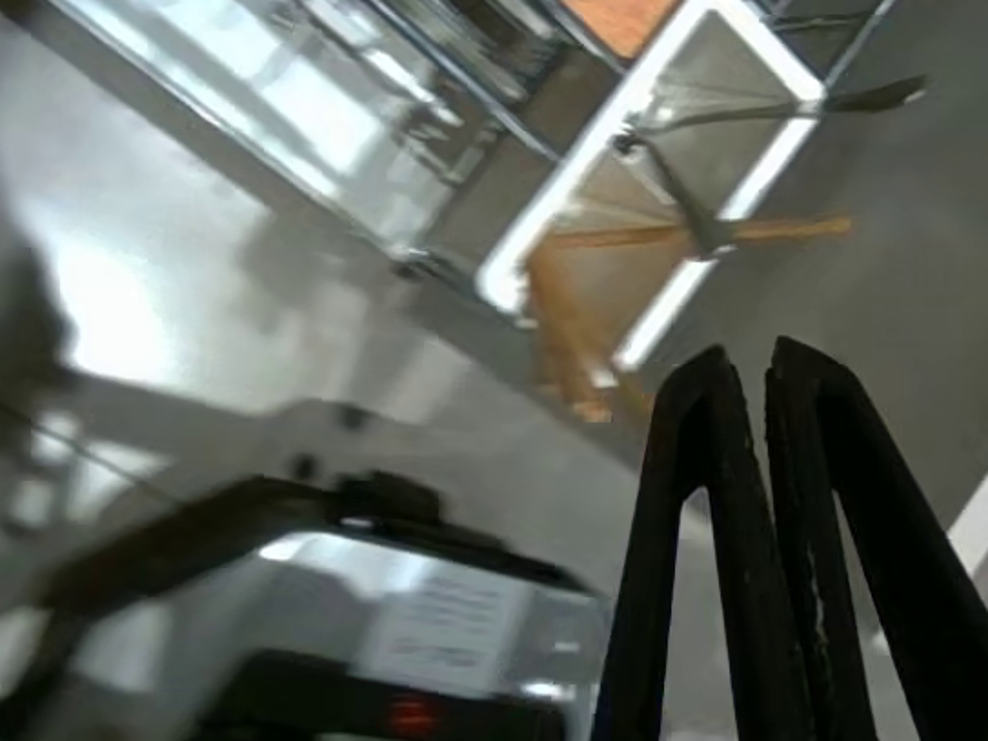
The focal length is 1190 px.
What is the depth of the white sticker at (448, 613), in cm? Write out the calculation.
Real size ≈ 9.6 cm
Edge pixels: (423, 689), (464, 566)
Size in the image = sqrt((464 - 423)^2 + (689 - 566)^2) = 130 px
Distance from the camera = focal length * real size / size in the image = 1190 * 9.6 / 130 = 87.9 cm
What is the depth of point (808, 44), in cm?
54.1
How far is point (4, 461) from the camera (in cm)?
94.7
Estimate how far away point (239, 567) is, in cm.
79.2
